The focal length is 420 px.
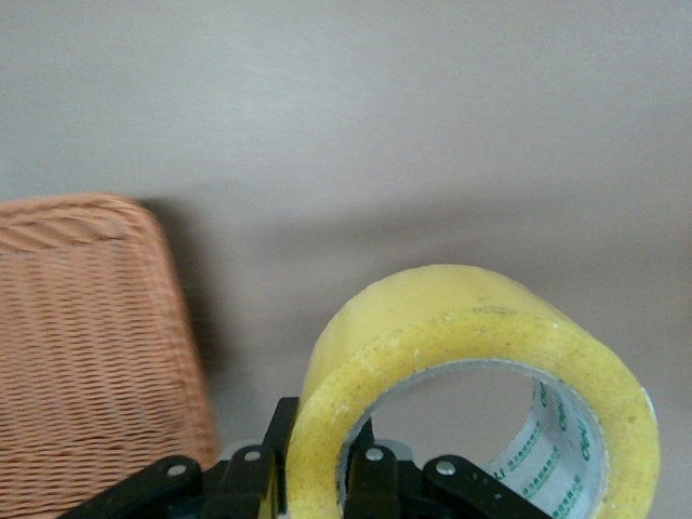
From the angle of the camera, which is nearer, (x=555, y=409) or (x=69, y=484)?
(x=555, y=409)

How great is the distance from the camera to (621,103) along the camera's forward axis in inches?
12.49

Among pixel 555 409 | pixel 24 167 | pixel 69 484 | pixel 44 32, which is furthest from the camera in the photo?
pixel 69 484

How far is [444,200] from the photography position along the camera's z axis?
33.0cm

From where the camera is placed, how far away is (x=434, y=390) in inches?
14.63

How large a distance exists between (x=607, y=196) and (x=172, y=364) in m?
0.383

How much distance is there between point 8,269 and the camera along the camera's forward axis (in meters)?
0.324

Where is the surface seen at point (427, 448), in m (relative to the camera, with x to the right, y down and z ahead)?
(0.073, 0.171, 0.387)

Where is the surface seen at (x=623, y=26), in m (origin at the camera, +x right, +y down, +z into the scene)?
(0.200, -0.174, 0.304)

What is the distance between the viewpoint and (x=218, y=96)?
0.303 m

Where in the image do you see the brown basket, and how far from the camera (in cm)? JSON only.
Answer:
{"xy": [87, 324], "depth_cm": 33.8}

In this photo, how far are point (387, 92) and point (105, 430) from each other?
0.369 metres

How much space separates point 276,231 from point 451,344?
239 millimetres

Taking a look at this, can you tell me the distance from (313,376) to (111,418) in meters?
0.318

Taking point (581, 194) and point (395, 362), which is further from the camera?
point (581, 194)

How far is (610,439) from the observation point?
117 millimetres

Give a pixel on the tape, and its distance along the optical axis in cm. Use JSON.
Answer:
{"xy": [434, 319], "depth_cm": 10.9}

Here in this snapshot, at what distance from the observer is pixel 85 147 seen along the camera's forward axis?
0.308 meters

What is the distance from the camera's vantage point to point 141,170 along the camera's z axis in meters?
0.314
